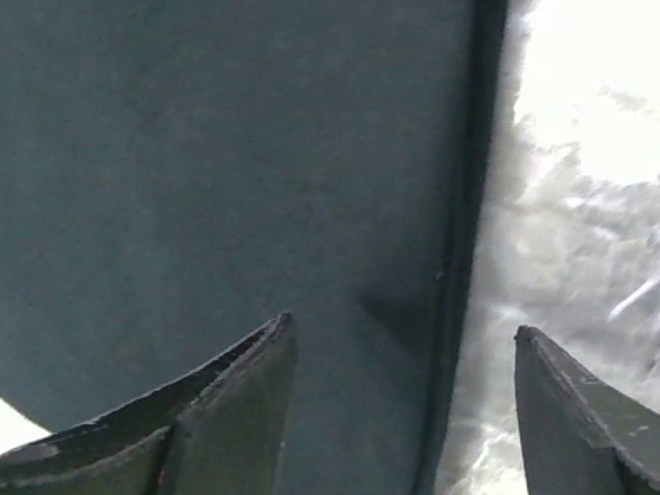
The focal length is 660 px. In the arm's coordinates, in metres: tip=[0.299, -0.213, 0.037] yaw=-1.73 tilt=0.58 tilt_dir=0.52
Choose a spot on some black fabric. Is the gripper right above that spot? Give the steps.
Black fabric: at (187, 71)
Where the gripper would land: (441, 294)
Gap right in the image ≈ -0.074 m
Gap up in the image ≈ 0.050 m
Image right, in the arm's axes = (cos(yaw), sin(yaw)) = (cos(-1.73), sin(-1.73)) = (-0.159, -0.987)
Image up, in the arm's axes = (-sin(yaw), cos(yaw)) = (0.987, -0.159)
Move = gap right × image right + gap up × image up = -0.074 × (-0.159, -0.987) + 0.050 × (0.987, -0.159) = (0.061, 0.065) m
New position = tip + move = (0.299, -0.213) + (0.061, 0.065) = (0.360, -0.148) m
Length of the move = √(0.061² + 0.065²) = 0.089 m
Lined up (within 0.02 m)? 0.089 ≥ 0.02, so no
